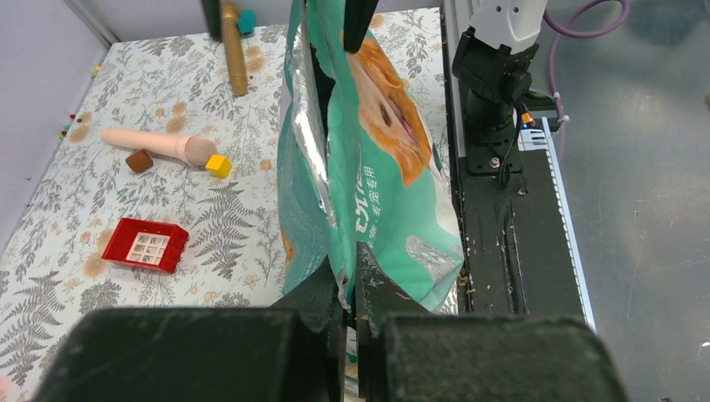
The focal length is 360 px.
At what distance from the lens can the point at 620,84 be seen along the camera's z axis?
1.718 ft

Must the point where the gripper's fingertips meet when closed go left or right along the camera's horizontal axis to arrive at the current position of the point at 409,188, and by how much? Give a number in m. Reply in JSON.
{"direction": "right", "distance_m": 0.036}

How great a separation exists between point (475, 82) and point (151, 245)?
0.502 m

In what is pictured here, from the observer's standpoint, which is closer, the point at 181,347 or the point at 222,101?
the point at 181,347

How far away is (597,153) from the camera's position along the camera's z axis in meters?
0.481

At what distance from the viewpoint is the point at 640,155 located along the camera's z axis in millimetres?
469

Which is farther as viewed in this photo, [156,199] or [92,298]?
[156,199]

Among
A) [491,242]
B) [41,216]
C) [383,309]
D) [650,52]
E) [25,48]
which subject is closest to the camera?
[383,309]

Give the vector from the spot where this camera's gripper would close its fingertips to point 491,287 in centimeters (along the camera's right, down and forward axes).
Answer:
(16.2, 8.0, 27.8)

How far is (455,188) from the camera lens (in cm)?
50.3

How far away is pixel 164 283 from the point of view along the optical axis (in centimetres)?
50.1

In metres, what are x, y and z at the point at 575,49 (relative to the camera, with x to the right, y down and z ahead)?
(0.348, -0.246, 0.566)

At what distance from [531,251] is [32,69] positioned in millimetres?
887

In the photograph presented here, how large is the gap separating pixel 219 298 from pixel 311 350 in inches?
18.86

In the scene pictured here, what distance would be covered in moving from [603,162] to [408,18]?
0.420m

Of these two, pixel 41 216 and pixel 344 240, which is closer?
pixel 344 240

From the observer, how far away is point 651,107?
1.635ft

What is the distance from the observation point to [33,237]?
1.896ft

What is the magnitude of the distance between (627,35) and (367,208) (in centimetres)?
64.1

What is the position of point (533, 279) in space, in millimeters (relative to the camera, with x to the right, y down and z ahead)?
(208, 88, 421)

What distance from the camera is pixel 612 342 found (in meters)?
0.380

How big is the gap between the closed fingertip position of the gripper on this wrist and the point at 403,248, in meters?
0.064

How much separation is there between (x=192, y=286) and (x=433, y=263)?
39.8cm

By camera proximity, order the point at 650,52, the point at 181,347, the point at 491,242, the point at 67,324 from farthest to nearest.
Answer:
the point at 650,52
the point at 67,324
the point at 491,242
the point at 181,347

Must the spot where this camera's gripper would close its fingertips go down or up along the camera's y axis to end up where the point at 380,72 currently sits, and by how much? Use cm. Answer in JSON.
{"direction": "up", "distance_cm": 10.6}

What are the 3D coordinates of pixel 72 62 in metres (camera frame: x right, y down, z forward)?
(-0.582, -0.291, 0.729)

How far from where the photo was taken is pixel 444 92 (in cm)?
57.4
